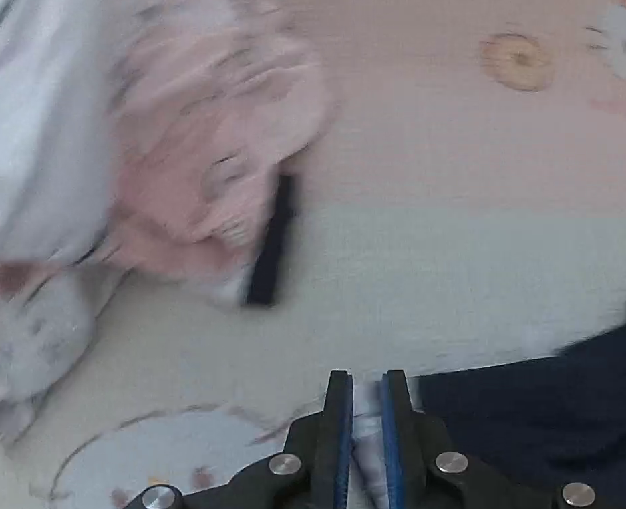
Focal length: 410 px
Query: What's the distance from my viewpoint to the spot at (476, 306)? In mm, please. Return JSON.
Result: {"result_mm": 180}
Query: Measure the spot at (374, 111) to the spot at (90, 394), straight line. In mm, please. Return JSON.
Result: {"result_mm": 234}
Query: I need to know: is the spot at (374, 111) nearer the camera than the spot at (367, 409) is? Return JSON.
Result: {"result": false}
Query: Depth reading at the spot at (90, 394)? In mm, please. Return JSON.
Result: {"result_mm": 163}
